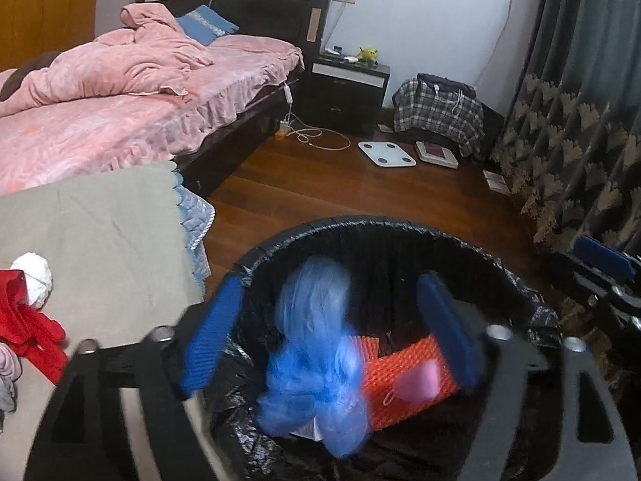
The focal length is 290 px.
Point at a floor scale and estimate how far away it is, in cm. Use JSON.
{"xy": [386, 154], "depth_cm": 170.1}
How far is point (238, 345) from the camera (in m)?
0.183
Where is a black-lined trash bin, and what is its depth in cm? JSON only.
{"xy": [377, 224], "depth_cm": 33.8}
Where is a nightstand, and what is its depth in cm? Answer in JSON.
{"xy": [348, 90], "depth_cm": 169.9}
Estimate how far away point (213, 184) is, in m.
1.113
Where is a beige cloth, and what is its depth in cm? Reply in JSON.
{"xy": [95, 235], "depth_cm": 25.2}
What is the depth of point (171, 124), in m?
0.779
